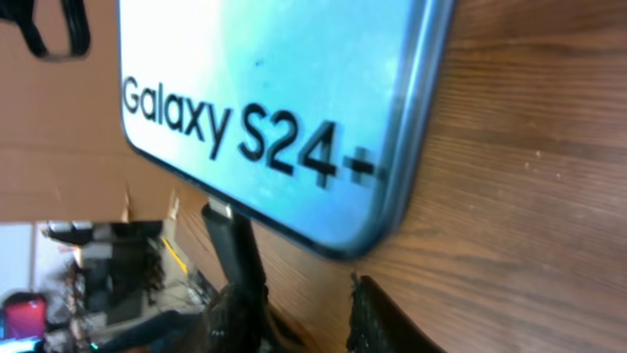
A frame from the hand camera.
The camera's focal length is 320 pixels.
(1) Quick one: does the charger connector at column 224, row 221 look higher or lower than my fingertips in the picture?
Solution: Higher
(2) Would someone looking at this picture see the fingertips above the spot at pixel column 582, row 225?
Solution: No
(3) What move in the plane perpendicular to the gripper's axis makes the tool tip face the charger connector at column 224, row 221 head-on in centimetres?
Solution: Left by 1.8 cm / up by 3.4 cm
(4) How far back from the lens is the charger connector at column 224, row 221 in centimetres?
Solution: 6.8 cm
